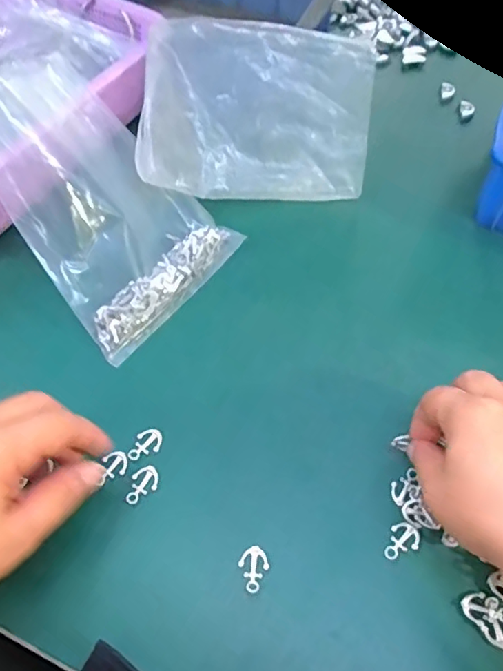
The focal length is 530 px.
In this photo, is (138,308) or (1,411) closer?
(1,411)

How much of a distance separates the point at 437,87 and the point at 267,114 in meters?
0.23

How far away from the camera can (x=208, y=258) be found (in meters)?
0.42

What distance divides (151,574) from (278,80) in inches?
14.22

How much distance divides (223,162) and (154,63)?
91 mm

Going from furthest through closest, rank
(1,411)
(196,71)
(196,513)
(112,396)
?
(196,71) → (112,396) → (196,513) → (1,411)

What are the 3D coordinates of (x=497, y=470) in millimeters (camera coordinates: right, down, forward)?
(112, 62, 243)

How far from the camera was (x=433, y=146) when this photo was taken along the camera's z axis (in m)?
0.50

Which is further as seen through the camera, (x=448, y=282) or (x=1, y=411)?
(x=448, y=282)

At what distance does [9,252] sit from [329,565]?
0.33 metres

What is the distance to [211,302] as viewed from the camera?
15.84 inches

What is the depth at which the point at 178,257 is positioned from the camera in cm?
41.0

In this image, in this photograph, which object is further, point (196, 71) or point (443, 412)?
point (196, 71)

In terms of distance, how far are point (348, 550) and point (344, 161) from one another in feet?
0.99

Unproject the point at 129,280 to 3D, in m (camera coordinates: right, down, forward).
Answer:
(-0.090, -0.041, 0.390)

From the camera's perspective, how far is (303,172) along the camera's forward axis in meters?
0.44

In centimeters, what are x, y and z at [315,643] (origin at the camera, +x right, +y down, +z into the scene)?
(3.4, 16.3, 28.2)

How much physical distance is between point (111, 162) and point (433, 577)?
13.32 inches

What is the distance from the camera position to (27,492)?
0.869ft

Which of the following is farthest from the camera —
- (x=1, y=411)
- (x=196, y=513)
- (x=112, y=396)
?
(x=112, y=396)

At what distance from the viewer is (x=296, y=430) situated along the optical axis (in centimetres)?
35.3

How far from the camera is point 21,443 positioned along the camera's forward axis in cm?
25.9

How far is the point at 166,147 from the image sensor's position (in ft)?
1.35
